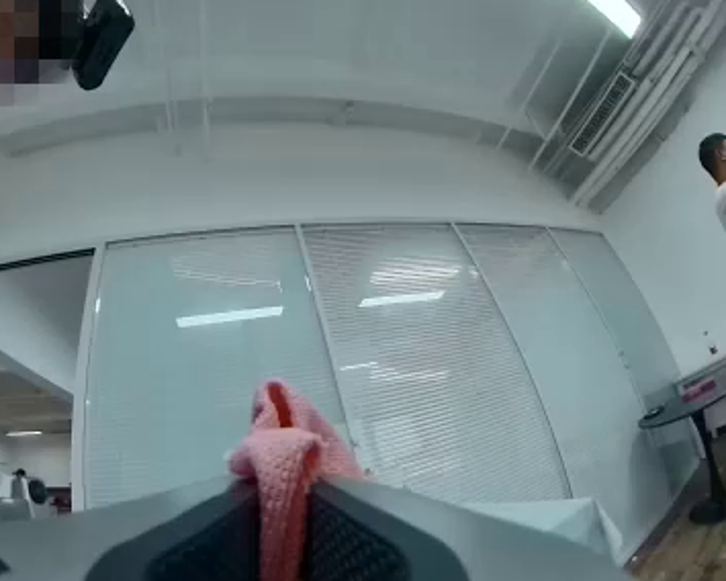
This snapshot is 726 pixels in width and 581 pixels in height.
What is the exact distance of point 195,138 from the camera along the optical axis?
202.7cm

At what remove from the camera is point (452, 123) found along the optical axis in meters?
2.99

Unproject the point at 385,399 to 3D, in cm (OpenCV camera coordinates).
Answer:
(11.2, 48.6, 134.9)

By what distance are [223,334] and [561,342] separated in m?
2.07

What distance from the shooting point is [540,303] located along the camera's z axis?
211.2 centimetres

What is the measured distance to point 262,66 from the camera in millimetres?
1913

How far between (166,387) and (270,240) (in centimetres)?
97.6

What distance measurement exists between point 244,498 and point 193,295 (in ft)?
4.82

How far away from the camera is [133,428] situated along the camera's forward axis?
900 mm

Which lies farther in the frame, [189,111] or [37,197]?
[189,111]

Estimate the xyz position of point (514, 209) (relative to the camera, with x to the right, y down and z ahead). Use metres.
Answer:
(1.338, -0.709, 2.686)

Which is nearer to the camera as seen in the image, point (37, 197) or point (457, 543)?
point (457, 543)

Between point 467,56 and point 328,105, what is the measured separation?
125.3 cm

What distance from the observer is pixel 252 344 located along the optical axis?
1287mm

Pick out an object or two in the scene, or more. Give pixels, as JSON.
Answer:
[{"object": "pink cloth", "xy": [277, 434]}]

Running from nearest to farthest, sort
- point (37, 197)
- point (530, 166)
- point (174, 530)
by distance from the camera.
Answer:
1. point (174, 530)
2. point (37, 197)
3. point (530, 166)

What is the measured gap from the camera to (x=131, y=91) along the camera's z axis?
1.55 meters

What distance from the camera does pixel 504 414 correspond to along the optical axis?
4.962 feet
